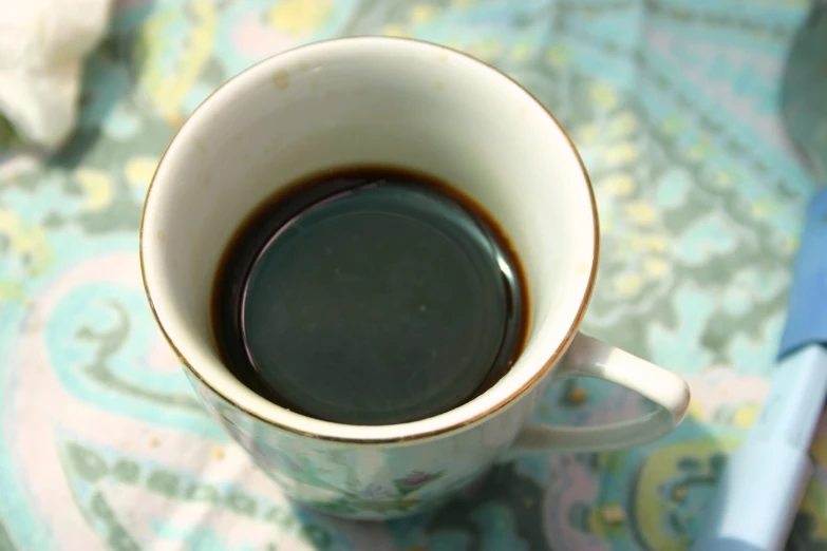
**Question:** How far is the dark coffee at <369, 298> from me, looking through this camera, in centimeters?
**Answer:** 24.9cm

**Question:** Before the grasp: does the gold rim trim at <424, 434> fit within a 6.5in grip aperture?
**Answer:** yes

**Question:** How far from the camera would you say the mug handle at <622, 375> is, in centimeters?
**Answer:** 20.4cm

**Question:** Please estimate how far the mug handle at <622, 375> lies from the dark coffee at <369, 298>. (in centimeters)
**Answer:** 6.5cm

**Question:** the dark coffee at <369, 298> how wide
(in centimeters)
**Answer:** 6.6cm

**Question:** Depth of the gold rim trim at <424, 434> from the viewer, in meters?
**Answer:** 0.191m

